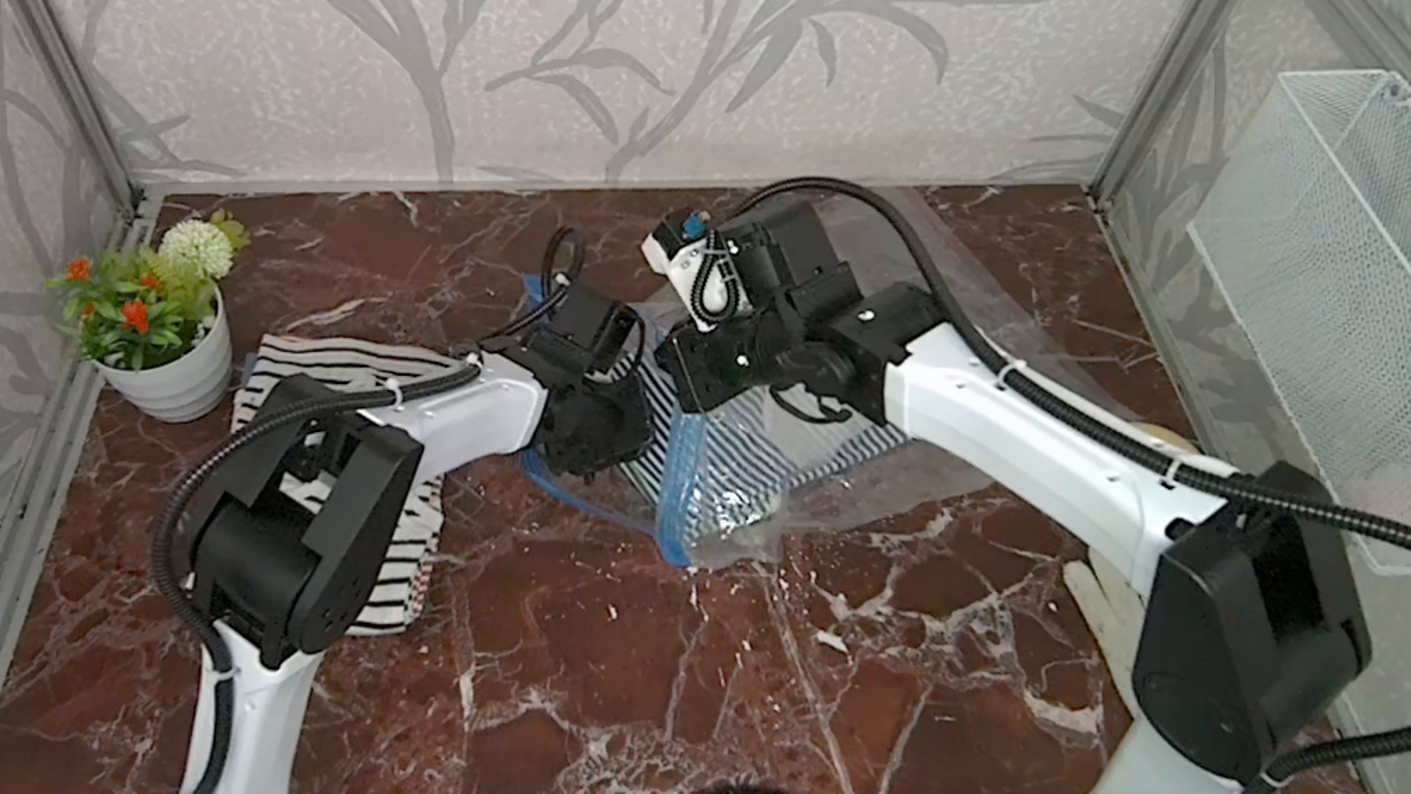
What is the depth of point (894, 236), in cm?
69.5
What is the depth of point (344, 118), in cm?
120.0
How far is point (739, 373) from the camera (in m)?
0.75
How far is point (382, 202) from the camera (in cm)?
122.5
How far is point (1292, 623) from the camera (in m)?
0.49
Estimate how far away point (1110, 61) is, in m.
1.15
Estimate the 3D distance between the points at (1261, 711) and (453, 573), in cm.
63.1
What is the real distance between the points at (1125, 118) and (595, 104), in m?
0.61
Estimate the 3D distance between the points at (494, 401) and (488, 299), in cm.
44.3
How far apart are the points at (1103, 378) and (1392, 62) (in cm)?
38.1
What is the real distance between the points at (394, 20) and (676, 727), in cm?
74.3
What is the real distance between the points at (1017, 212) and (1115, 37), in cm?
21.9
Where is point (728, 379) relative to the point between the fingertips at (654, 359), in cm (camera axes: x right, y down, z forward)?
4.7, 0.7, -10.6
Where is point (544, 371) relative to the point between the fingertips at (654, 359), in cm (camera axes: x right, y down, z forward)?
-8.9, -0.1, -11.6
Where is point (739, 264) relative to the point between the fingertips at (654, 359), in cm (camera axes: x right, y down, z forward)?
4.5, -7.8, -17.2
